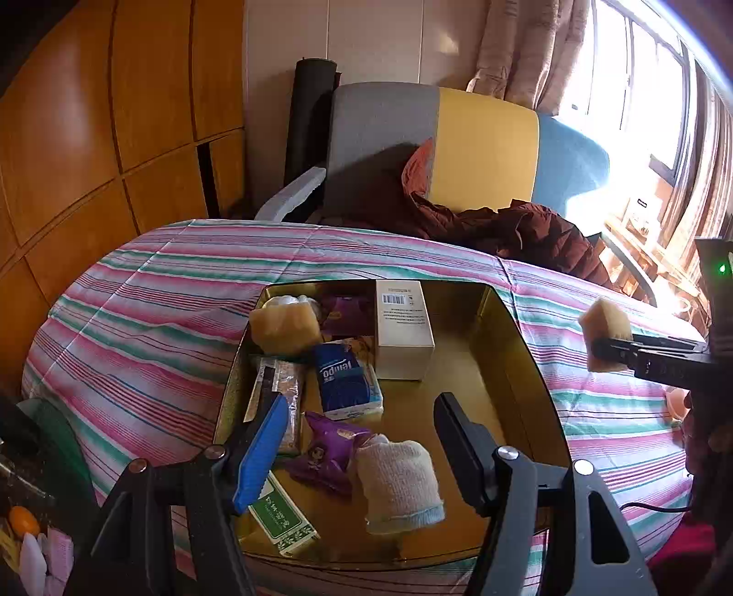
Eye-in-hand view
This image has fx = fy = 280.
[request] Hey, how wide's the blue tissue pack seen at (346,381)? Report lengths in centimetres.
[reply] 5.0 centimetres
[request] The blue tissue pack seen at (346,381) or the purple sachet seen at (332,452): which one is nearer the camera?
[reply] the purple sachet
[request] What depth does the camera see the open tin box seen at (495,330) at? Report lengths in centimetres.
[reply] 30.7 centimetres
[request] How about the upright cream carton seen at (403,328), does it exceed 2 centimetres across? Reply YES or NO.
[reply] YES
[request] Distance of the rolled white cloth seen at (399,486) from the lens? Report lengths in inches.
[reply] 6.6 inches
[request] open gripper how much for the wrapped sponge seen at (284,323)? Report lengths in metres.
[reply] 0.068 metres
